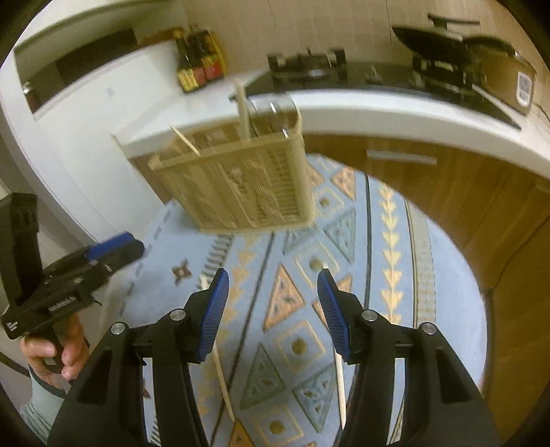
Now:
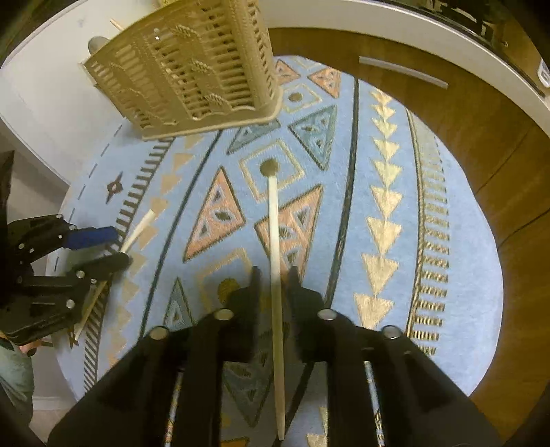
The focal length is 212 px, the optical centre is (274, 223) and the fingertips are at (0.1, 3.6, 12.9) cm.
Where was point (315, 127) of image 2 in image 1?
[342, 229]
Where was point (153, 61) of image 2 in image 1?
[225, 183]
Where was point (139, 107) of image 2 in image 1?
[204, 210]
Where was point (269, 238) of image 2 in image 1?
[323, 312]
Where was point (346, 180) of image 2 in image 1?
[366, 267]
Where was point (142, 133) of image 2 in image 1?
[199, 226]
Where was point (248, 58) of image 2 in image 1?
[300, 189]
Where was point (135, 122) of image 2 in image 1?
[196, 219]
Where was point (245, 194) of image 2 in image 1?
[302, 283]
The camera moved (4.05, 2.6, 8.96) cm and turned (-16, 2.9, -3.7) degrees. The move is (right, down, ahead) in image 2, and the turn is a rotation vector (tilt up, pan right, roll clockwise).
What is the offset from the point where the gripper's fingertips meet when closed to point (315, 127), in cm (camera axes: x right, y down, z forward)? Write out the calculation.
Match in image 1: (342, 229)
Lens distortion: too large to triangulate
Estimated depth ≈ 17.8 cm
Right of the camera ≈ 3.7 cm
Down from the camera ≈ -8.9 cm
From the fingertips = (right, down, depth) - fingertips = (3.7, -8.9, 17.8) - (0.1, 3.6, 12.9) = (3.6, -12.5, 4.9) cm
Between the fingers? no
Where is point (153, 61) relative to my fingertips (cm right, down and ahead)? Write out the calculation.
Match in image 1: (225, 183)
Lens distortion: too large to triangulate
Estimated depth ≈ 11.6 cm
Right of the camera ≈ -10.2 cm
Down from the camera ≈ -13.6 cm
From the fingertips = (right, down, depth) - fingertips = (-10.2, -13.6, 11.6) - (0.1, 3.6, 12.9) = (-10.3, -17.2, -1.3) cm
Between the fingers? no
